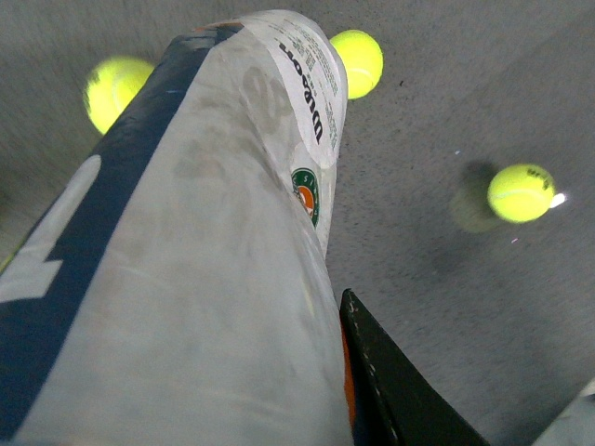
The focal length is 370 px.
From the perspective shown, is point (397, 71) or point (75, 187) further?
point (397, 71)

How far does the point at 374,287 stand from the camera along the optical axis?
37.9 centimetres

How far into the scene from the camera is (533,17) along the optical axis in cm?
55.2

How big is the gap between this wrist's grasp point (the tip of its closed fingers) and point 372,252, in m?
0.292

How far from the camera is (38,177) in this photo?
30.0 cm

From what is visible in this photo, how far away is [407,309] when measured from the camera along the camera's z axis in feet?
1.276

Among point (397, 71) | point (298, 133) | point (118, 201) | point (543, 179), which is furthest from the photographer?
point (397, 71)

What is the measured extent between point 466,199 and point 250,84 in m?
0.397

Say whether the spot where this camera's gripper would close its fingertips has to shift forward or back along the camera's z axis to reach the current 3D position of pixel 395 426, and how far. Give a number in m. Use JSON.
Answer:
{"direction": "back", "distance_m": 0.043}

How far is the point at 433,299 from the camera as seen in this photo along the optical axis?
1.319 ft

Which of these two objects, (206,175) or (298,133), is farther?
(298,133)

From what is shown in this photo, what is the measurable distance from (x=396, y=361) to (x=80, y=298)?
5.6cm

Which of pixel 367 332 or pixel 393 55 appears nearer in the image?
pixel 367 332

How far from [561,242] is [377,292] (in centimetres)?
28.9

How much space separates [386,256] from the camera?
1.280ft

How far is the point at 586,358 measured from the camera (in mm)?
460

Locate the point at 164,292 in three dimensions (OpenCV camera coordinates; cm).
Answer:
(-2.1, 1.0, 5.8)

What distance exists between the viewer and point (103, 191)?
66 mm

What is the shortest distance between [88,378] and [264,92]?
0.090 meters

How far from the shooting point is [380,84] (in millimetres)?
428

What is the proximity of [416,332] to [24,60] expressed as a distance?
0.442 metres

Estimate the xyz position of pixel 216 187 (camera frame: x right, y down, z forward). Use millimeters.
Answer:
(-16, -8, 74)

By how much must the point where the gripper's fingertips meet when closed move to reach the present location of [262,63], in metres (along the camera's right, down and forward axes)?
(-0.020, -0.074, 0.016)

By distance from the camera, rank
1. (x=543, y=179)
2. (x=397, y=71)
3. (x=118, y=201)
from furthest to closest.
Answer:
(x=397, y=71), (x=543, y=179), (x=118, y=201)

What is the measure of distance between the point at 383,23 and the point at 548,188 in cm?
26.9

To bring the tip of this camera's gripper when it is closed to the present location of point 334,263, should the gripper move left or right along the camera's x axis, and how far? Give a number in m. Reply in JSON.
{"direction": "right", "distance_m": 0.028}

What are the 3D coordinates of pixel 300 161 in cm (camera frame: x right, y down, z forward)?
(0.1, -2.2, 12.3)
